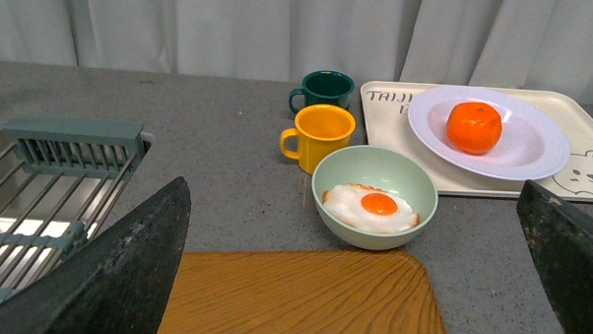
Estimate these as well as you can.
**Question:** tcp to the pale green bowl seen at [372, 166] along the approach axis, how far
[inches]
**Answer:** 12.3 inches

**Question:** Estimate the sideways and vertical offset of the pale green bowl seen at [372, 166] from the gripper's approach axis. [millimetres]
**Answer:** right by 62 millimetres and down by 225 millimetres

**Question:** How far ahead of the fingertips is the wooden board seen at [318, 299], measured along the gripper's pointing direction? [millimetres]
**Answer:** 151 millimetres

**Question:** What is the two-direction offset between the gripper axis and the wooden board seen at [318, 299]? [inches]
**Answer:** left by 0.2 inches and down by 10.1 inches

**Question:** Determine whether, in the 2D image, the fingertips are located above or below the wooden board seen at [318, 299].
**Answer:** above

